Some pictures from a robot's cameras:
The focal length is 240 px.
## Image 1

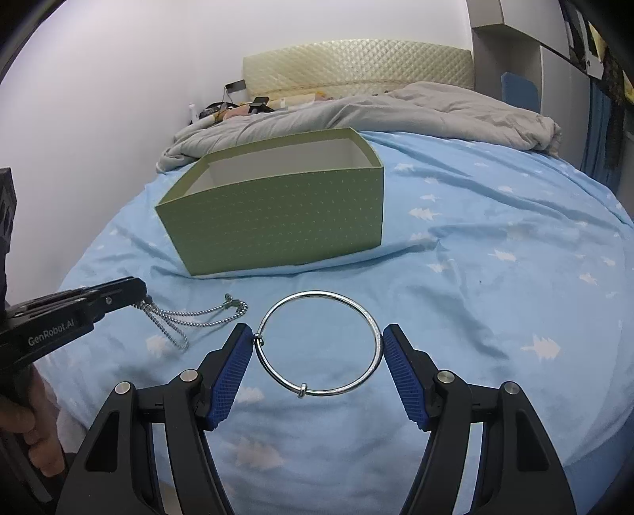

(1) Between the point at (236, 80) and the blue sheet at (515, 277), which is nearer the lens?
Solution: the blue sheet at (515, 277)
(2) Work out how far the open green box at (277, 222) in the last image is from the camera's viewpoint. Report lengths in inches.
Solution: 9.5 inches
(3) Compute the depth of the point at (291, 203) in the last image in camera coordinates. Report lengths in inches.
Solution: 9.0 inches
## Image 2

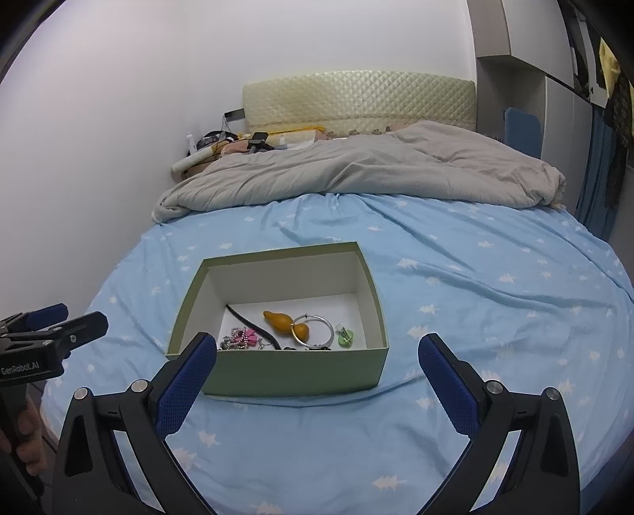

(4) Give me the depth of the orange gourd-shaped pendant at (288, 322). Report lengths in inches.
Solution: 14.0 inches
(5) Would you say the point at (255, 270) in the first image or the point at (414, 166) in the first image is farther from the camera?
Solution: the point at (414, 166) in the first image
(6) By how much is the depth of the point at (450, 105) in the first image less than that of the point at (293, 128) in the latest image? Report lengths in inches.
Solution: 31.9 inches
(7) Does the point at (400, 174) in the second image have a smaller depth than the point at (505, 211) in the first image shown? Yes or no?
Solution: no
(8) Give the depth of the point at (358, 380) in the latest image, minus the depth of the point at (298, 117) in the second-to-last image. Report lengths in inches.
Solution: -17.2 inches
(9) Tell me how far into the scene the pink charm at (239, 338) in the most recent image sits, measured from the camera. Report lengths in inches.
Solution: 13.6 inches
